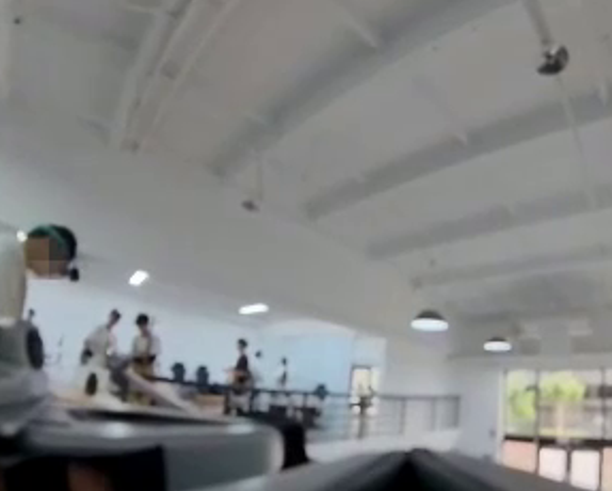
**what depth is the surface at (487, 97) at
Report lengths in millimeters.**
That's 2400 millimeters.

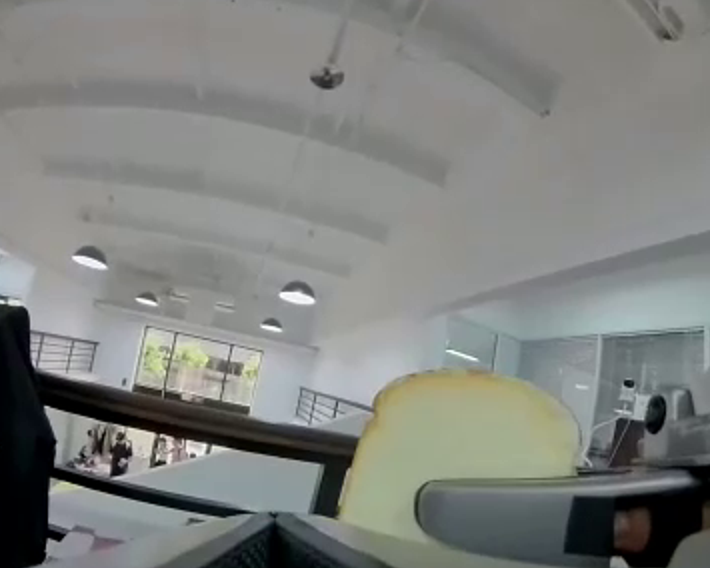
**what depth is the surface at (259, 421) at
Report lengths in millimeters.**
That's 572 millimeters.

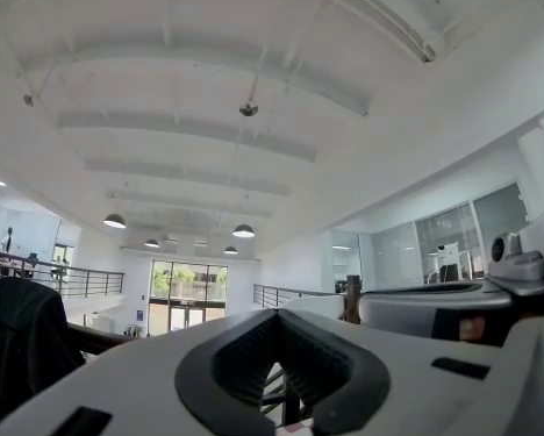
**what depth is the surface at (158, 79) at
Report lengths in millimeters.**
That's 1819 millimeters.

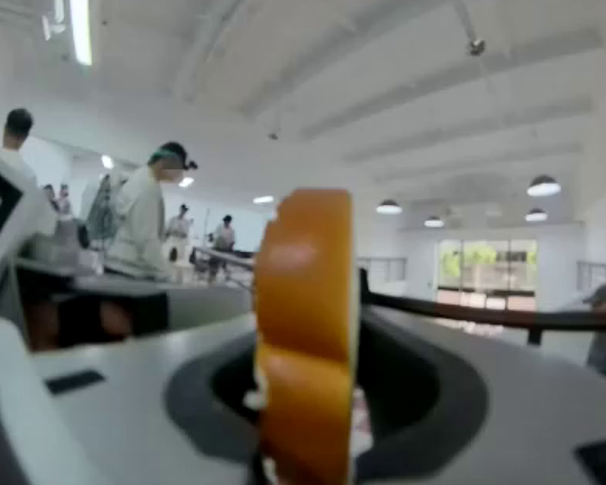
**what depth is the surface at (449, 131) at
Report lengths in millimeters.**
That's 3430 millimeters.

